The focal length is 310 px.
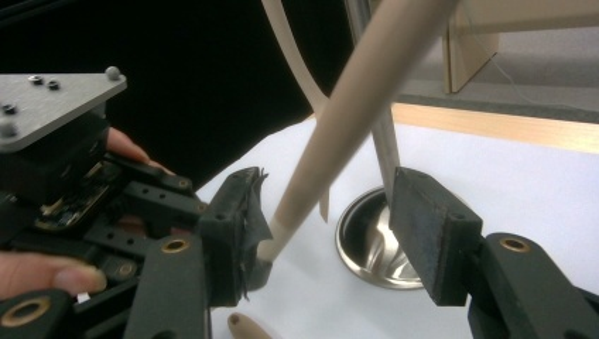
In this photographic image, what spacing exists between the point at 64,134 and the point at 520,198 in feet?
1.251

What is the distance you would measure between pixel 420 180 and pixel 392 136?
0.181 m

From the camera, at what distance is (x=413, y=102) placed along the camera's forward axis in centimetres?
166.8

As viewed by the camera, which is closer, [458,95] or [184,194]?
[184,194]

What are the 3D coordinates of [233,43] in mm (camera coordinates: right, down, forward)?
(-230, -446, 1082)

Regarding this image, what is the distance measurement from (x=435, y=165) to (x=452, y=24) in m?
1.351

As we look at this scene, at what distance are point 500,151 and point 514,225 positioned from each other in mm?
114

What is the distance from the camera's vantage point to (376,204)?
35.7 centimetres

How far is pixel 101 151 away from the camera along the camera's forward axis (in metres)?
0.165

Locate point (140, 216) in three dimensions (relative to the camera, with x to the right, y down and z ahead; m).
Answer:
(-0.095, 0.029, 0.184)

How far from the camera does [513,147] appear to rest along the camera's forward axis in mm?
370

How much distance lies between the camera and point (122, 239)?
0.152 m

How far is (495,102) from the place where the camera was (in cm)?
145.4

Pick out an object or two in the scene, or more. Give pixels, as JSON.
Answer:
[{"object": "slanted handle", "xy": [353, 112]}]

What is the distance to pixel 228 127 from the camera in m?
1.068

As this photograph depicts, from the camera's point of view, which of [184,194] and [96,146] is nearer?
[96,146]

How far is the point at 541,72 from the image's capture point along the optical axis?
4.961 feet

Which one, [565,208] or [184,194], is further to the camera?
[565,208]
